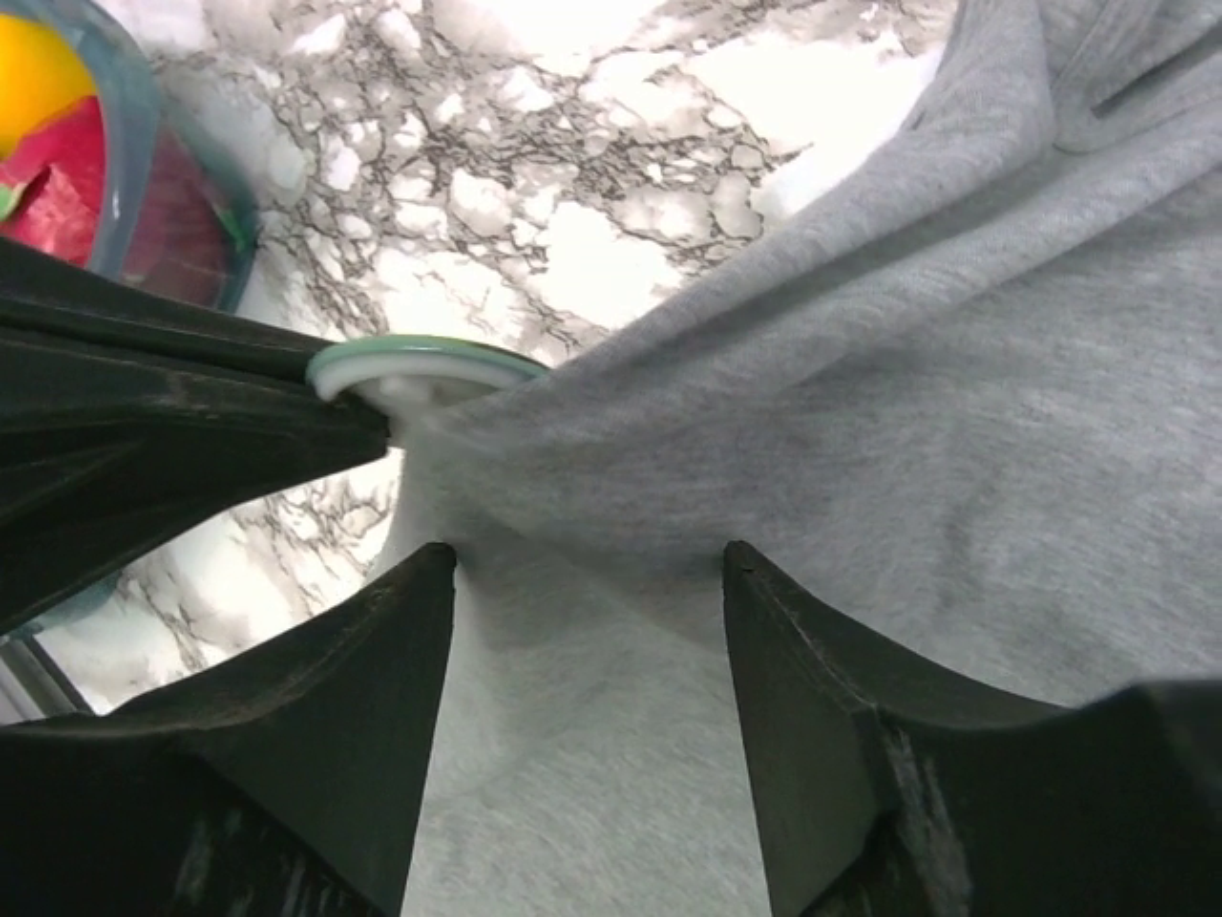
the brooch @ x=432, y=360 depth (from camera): 10.7 centimetres
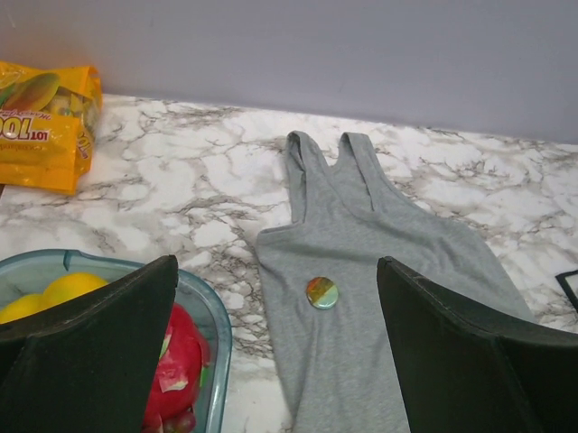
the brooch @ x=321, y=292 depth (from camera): 47.8 centimetres
